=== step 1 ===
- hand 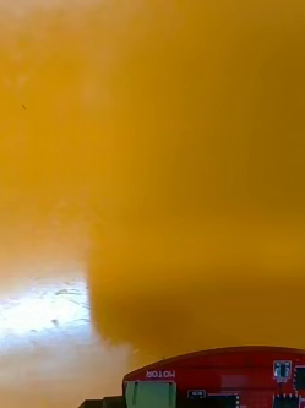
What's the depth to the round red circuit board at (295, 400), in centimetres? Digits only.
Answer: 11
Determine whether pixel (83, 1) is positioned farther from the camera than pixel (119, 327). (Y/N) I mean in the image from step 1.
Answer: N
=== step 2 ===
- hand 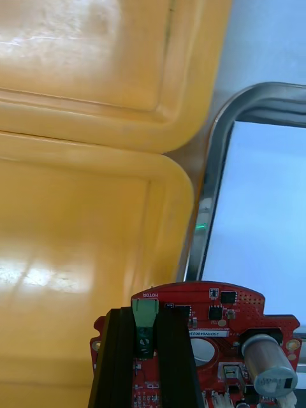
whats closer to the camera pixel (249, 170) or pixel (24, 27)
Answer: pixel (24, 27)
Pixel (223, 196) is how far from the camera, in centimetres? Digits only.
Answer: 21
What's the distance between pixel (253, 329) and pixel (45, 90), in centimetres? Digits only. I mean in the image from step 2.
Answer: 20
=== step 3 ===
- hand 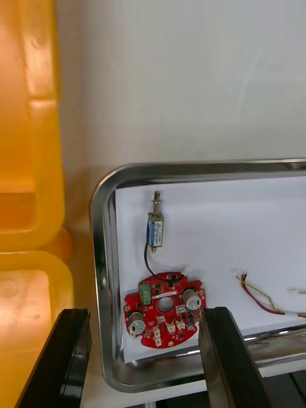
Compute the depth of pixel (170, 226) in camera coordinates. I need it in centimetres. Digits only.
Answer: 25
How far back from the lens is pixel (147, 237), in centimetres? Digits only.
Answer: 24
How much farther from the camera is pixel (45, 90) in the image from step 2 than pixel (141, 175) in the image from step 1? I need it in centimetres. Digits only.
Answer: 6
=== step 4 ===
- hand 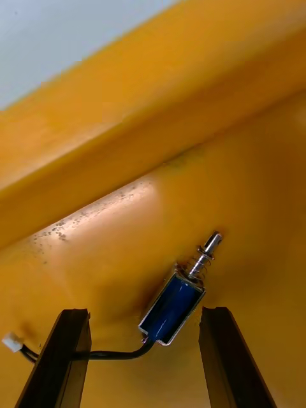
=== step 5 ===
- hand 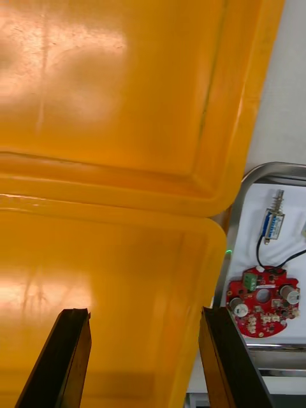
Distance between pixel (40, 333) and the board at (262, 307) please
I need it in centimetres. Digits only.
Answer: 27
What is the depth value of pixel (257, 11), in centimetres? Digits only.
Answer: 16
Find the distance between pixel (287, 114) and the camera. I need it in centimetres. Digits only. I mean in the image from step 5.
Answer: 25
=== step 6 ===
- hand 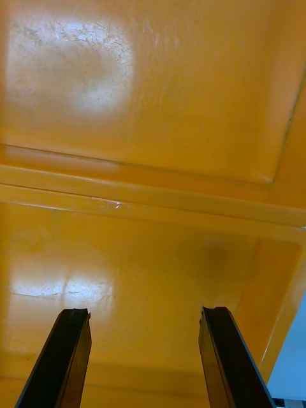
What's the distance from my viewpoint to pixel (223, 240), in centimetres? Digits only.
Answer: 28
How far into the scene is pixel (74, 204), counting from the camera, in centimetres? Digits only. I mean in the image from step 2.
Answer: 21
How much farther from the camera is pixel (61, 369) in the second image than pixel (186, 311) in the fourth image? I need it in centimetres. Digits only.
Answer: 17
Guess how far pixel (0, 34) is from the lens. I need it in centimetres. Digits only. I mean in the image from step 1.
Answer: 10
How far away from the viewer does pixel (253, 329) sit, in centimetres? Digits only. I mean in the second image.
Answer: 11
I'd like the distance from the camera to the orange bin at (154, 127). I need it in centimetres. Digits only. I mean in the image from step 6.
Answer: 24
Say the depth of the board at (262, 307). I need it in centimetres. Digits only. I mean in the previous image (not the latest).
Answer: 30
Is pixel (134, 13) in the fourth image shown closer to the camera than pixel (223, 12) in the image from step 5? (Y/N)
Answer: Y
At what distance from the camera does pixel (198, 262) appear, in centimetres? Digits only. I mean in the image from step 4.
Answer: 11
